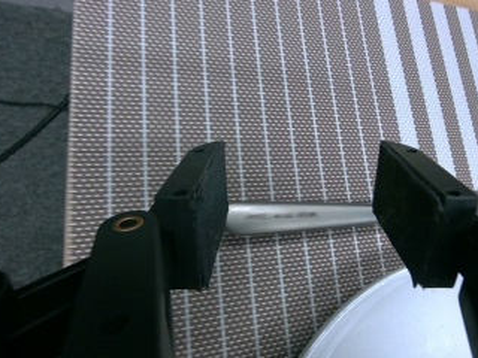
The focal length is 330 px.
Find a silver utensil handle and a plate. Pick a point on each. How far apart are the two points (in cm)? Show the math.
Silver utensil handle: pixel (254, 218), depth ≈ 13.3 cm
Plate: pixel (399, 321), depth ≈ 14.5 cm
Difference in the image plane ≈ 8.0 cm
Depth difference = 14.5 − 13.3 = 1.2 cm
Straight-line distance = √(difference in the image plane² + depth difference²) = √(8.0² + 1.2²) = 8.1 cm
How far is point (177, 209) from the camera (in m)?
0.076
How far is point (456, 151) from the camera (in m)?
0.188
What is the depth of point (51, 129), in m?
0.761
